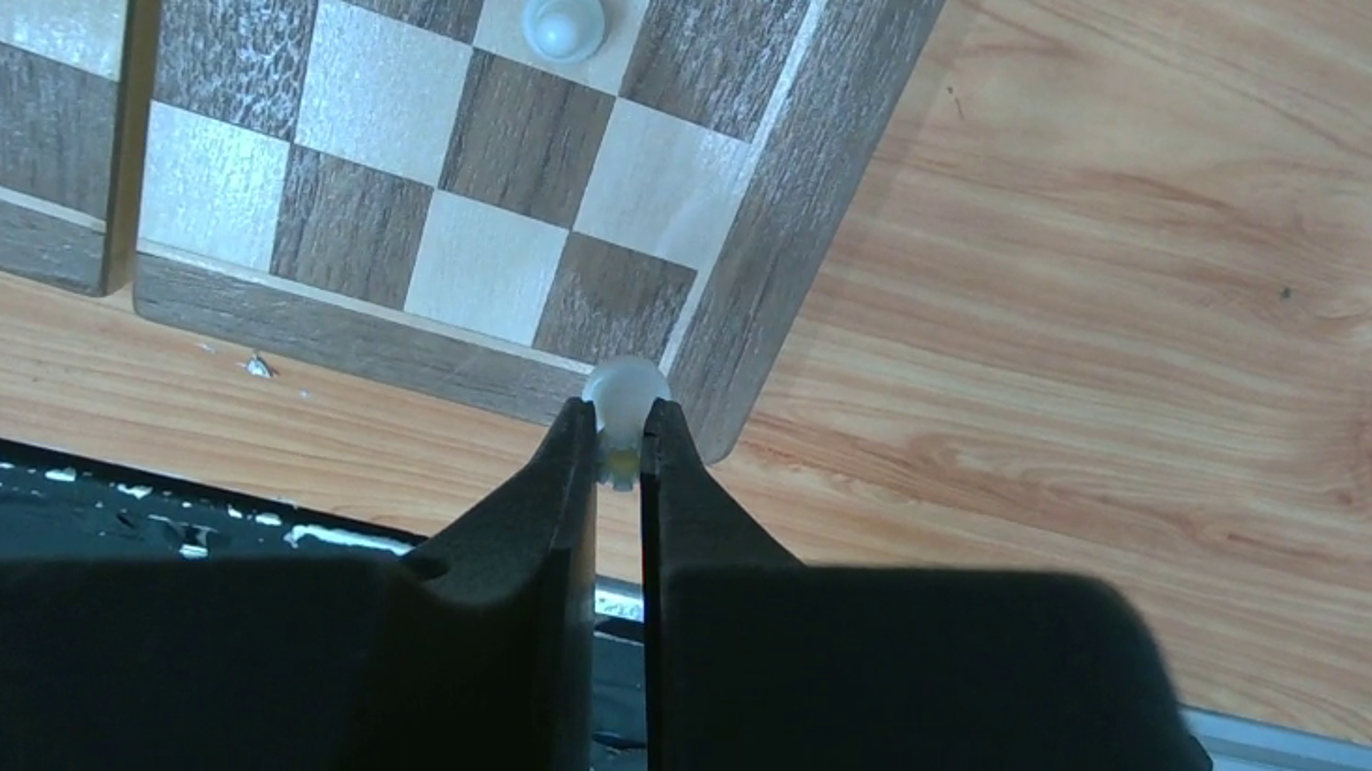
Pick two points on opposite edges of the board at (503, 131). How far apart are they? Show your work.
Actual span ~ 14.6 cm
Edges: (154, 99), (864, 166)
Apparent span = sqrt((864 - 154)**2 + (166 - 99)**2) = 713 px
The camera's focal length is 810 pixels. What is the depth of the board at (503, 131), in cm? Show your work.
Depth = focal length * actual span / apparent span = 810 * 14.6 / 713 = 16.6 cm
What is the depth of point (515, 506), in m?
0.093
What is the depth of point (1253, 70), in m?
0.193
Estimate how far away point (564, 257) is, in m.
0.179
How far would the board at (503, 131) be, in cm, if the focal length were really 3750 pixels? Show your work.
Depth = focal length * actual span / apparent span = 3750 * 14.6 / 713 = 76.8 cm
